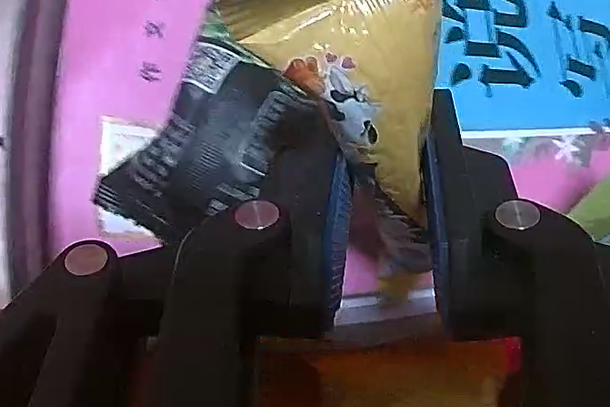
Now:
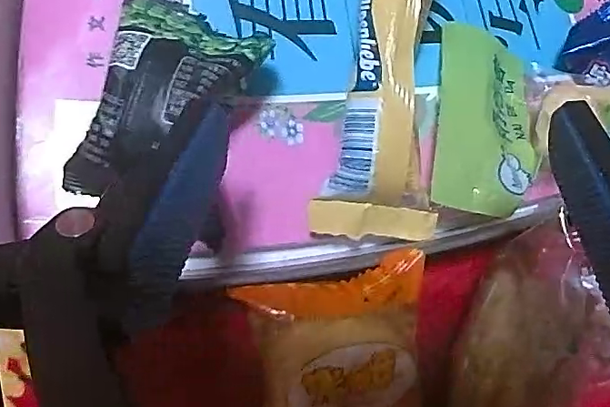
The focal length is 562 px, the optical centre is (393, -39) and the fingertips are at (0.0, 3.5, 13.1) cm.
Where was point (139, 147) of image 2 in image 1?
[203, 182]
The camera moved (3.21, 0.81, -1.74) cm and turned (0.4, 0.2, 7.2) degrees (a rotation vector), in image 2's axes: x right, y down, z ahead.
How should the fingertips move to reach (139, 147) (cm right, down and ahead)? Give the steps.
In image 1: (203, 182)
Lens distortion: too large to triangulate
Depth by eye ≈ 12.8 cm
Right of the camera ≈ -6.5 cm
Down from the camera ≈ 4.7 cm
From the fingertips = (right, down, depth) - fingertips = (-6.5, 4.7, 12.8) - (0.0, 3.5, 13.1) = (-6.5, 1.2, -0.3) cm
Between the fingers? no
